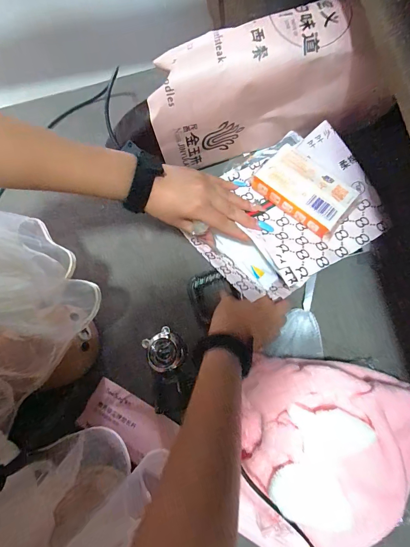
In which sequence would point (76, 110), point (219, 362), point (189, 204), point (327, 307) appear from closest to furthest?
1. point (219, 362)
2. point (189, 204)
3. point (327, 307)
4. point (76, 110)

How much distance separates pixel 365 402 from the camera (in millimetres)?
317

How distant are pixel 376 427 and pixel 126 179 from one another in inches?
14.26

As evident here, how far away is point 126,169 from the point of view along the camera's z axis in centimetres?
31.6

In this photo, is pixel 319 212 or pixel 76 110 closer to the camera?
pixel 319 212

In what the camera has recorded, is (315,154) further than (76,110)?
No

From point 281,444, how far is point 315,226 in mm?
249

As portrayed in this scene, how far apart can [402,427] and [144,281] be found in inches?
14.44

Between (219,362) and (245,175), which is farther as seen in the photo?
(245,175)

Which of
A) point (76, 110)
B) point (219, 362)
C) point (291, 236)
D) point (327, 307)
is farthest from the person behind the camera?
point (76, 110)

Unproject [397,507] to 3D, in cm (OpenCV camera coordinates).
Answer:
(19.5, 23.6, 30.9)

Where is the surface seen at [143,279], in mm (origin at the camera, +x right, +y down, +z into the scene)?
(-95, 9, 470)

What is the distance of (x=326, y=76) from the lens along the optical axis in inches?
14.29

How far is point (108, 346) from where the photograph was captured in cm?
45.3

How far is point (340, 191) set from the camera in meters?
0.365

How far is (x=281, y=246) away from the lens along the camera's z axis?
35.4cm

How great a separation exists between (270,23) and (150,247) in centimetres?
31.4

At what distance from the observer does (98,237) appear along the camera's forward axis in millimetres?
490

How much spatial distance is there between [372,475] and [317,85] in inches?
17.50

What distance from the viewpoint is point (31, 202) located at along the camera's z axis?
503mm

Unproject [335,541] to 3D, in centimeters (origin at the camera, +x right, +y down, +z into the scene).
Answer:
(13.6, 27.8, 31.7)

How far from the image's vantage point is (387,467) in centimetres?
31.0

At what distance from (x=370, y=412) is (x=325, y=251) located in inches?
6.96
